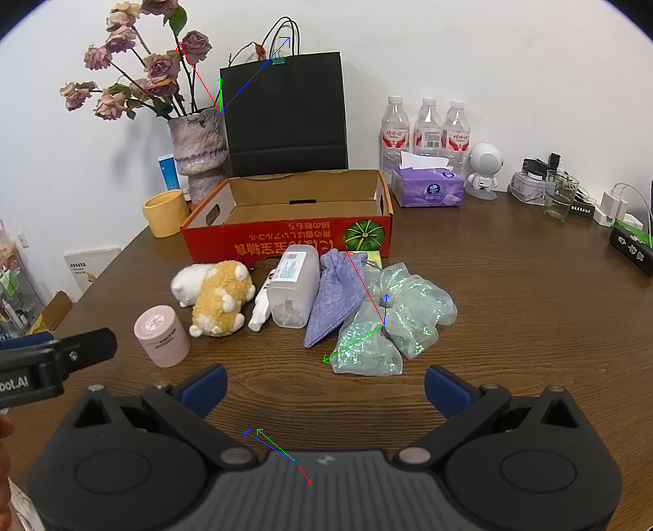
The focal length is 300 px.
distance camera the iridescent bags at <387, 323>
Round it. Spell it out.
twenty-eight centimetres
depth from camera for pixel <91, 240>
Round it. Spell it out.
ninety-two centimetres
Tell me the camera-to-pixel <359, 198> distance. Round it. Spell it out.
sixty-two centimetres
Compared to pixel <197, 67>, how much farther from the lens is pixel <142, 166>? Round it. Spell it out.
nineteen centimetres
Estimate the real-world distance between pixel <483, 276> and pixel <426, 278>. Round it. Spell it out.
nine centimetres
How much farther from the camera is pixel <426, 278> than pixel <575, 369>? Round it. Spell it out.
fifteen centimetres
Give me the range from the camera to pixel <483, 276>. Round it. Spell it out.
forty centimetres
